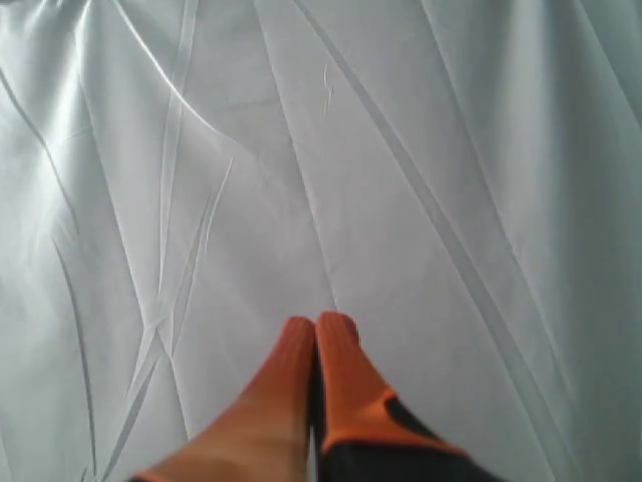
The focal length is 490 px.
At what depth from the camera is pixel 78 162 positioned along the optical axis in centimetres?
74.5

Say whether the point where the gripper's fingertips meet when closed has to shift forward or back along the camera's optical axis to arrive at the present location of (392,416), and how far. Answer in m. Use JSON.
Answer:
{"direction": "back", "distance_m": 0.045}

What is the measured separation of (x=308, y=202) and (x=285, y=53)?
0.222 metres

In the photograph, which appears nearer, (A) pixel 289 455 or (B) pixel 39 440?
(A) pixel 289 455

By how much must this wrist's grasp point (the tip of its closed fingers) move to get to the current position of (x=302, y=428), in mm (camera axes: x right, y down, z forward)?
(-2, -2, -48)

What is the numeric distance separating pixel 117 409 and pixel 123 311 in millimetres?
140

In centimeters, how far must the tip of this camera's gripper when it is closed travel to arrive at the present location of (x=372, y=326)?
61.5

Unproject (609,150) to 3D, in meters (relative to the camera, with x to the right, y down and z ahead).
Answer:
(0.402, -0.096, 0.693)

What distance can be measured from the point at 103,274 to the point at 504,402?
0.606 metres

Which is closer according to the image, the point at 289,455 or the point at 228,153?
the point at 289,455

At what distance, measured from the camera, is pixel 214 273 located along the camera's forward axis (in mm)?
719

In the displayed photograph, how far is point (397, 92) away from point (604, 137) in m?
0.291

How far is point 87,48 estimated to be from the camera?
74.2 cm

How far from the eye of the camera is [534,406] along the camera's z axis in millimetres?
708

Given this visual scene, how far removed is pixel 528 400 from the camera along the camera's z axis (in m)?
0.709

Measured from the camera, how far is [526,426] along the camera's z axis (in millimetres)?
701

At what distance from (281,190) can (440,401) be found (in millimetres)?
377

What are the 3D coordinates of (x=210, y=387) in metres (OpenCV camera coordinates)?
(-0.158, 0.241, 0.714)

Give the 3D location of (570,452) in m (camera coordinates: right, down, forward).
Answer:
(0.350, 0.325, 0.697)

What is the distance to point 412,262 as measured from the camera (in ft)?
2.368

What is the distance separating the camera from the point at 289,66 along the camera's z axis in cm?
73.1

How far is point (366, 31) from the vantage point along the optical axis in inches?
27.99

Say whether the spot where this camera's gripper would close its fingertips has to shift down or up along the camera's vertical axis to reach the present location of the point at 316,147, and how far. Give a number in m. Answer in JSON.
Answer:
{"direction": "up", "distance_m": 0.140}

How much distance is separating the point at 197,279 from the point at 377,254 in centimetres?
26.6

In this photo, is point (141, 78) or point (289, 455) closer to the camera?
point (289, 455)
